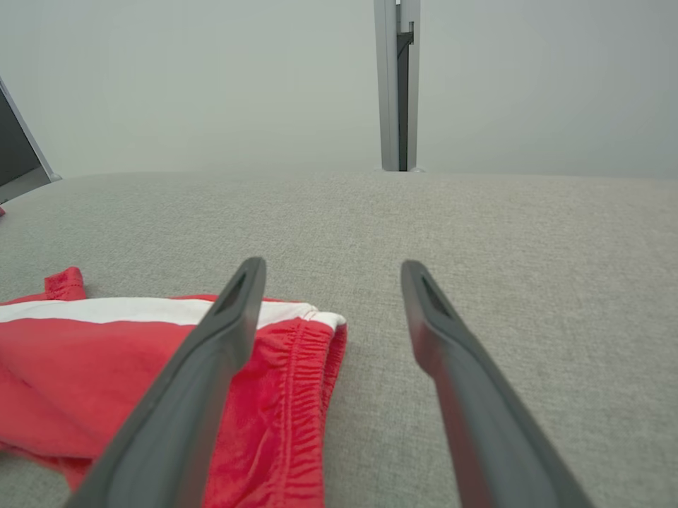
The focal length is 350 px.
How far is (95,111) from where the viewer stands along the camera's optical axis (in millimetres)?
830

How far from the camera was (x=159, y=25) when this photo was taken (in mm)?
669

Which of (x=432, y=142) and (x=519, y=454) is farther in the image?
(x=432, y=142)

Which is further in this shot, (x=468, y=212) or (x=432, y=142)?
(x=432, y=142)

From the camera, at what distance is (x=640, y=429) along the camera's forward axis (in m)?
0.147

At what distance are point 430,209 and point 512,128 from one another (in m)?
0.419

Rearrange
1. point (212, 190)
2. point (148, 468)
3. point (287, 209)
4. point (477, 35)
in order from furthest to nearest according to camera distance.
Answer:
point (477, 35) > point (212, 190) > point (287, 209) > point (148, 468)

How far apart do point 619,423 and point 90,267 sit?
38.3cm

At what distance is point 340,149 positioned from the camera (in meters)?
0.713

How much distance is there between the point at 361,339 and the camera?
0.203 meters

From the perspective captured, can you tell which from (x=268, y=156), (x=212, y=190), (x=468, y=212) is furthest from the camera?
(x=268, y=156)

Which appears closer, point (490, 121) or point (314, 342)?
point (314, 342)

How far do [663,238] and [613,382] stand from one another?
15.5cm

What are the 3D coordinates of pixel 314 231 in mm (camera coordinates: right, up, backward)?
(-21, 20, -303)

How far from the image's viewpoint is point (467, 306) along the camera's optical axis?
0.697ft

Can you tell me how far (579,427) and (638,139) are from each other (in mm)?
631

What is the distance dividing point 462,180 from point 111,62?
81.1cm

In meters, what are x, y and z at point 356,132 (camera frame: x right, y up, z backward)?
(0.034, 0.241, -0.686)

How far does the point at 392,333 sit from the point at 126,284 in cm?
21.4

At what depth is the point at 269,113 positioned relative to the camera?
71.1 centimetres

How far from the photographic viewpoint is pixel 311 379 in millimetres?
143

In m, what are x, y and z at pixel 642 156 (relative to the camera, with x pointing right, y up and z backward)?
(0.517, 0.167, -0.576)

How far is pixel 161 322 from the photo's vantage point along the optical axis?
18.3cm
